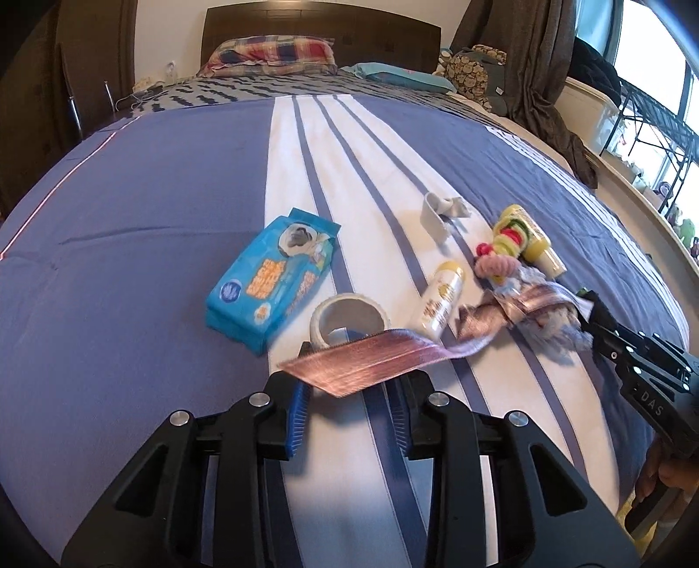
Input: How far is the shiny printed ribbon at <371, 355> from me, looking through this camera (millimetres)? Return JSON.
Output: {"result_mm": 96}
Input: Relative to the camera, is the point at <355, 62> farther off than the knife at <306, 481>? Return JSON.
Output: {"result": null}
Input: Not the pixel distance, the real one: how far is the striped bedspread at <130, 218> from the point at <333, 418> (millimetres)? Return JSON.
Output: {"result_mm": 233}
